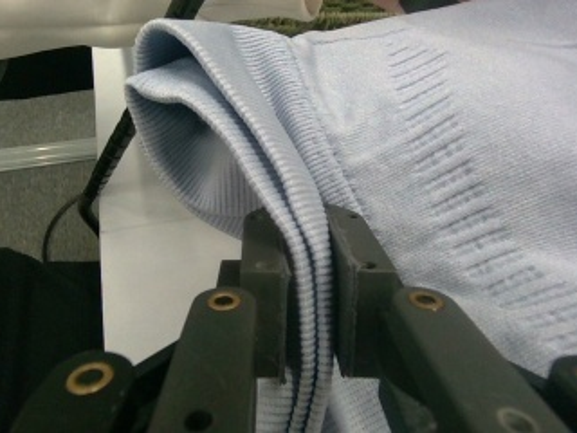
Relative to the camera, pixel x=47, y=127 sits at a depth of 122.0cm.
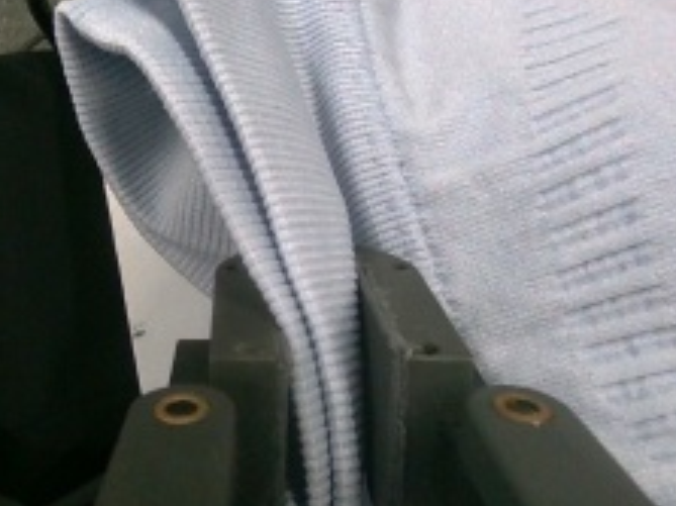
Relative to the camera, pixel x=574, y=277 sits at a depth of 13.6cm.
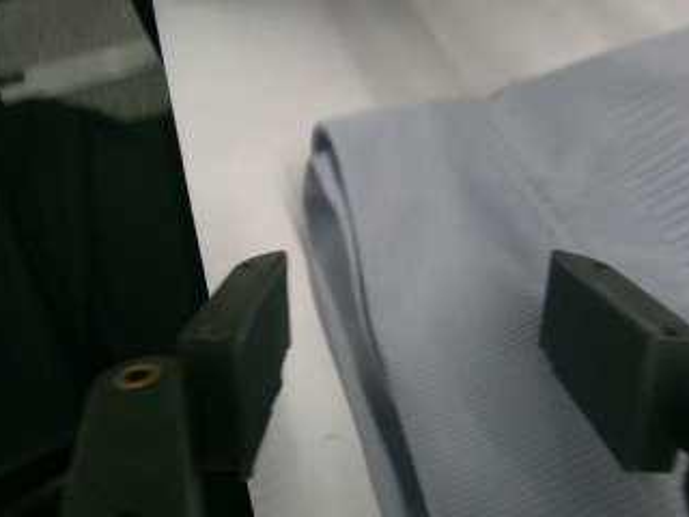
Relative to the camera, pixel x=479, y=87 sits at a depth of 17.9cm.
